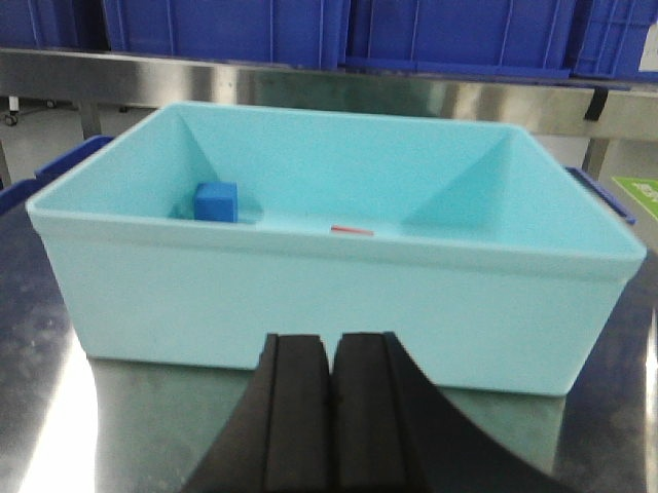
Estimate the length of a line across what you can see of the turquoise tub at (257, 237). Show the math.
Real size ≈ 31.0 cm
Opposite edges: (30, 218), (637, 269)
Size in pixels = √((637 − 30)² + (269 − 218)²) = 609 px
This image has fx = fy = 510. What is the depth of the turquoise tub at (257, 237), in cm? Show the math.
Distance from the camera = focal length × real size ÷ size in pixels = 510 × 31.0 ÷ 609 = 26.0 cm
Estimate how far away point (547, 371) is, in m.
0.294
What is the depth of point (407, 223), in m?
0.499
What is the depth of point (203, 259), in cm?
26.8
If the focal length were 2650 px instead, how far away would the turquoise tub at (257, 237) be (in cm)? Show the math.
Distance from the camera = focal length × real size ÷ size in pixels = 2650 × 31.0 ÷ 609 = 134.9 cm
